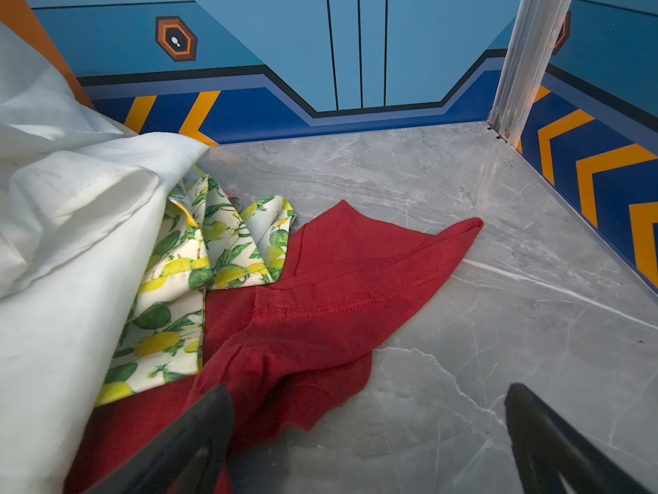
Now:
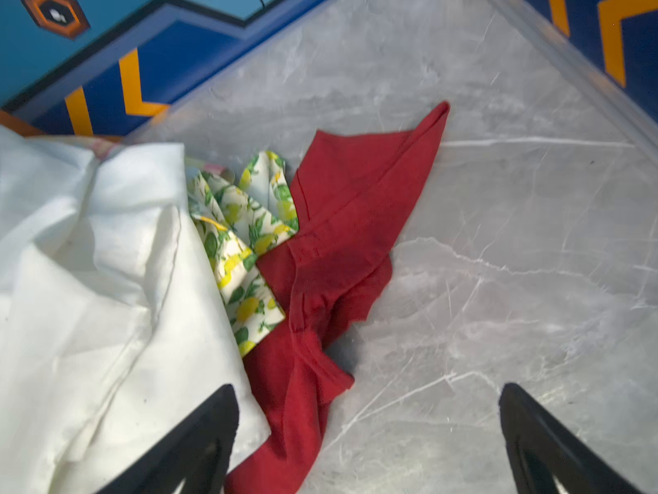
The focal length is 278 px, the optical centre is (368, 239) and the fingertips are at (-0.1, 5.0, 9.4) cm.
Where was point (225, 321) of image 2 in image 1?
[112, 335]
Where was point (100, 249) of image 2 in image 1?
[34, 168]
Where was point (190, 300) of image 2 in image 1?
[89, 283]
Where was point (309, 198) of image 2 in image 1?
[305, 254]
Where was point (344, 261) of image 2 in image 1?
[313, 335]
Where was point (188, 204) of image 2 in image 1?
[173, 188]
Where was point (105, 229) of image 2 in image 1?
[63, 156]
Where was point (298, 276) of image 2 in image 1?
[248, 329]
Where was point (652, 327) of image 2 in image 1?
out of view
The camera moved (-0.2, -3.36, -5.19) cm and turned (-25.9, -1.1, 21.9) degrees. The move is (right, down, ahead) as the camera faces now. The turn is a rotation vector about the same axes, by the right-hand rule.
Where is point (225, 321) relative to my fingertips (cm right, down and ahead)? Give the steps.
In image 1: (112, 335)
Lens distortion: small
Without the rotation = (112, 335) rotated by (25.9, 1.1, -21.9) degrees = (174, 284)
Shift in x = 174 - 225 = -51 px
Pixels from centre = 174 - 368 = -194 px
Depth = (focal length * move right - pixels from centre * move ahead) / shift = (278 * (-0.2) - (-194) * (-5.19)) / (-51) = (-55.6 - 1006.86) / (-51) = -1062.46 / (-51) = 20.8 cm
Right of the camera ≈ -10.8 cm
Down from the camera ≈ 5.7 cm
Offset = (right, down, depth) - fingertips = (-10.8, 5.7, 20.8) - (-0.1, 5.0, 9.4) = (-10.7, 0.7, 11.4) cm
Between the fingers? no
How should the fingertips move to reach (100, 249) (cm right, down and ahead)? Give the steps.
In image 1: (34, 168)
Lens distortion: small
Without the rotation = (34, 168) rotated by (25.9, 1.1, -21.9) degrees = (-19, 174)
Shift in x = -19 - 100 = -119 px
Pixels from centre = -19 - 368 = -387 px
Depth = (focal length * move right - pixels from centre * move ahead) / shift = (278 * (-0.2) - (-387) * (-5.19)) / (-119) = (-55.6 - 2008.53) / (-119) = -2064.13 / (-119) = 17.3 cm
Right of the camera = (x - centre x) * depth / focal length = (100 - 368) * 17.3 / 278 = -16.7 cm
Down from the camera = (y - centre y) * depth / focal length = (249 - 239) * 17.3 / 278 = 0.6 cm
Offset = (right, down, depth) - fingertips = (-16.7, 0.6, 17.3) - (-0.1, 5.0, 9.4) = (-16.6, -4.4, 7.9) cm
Between the fingers? no
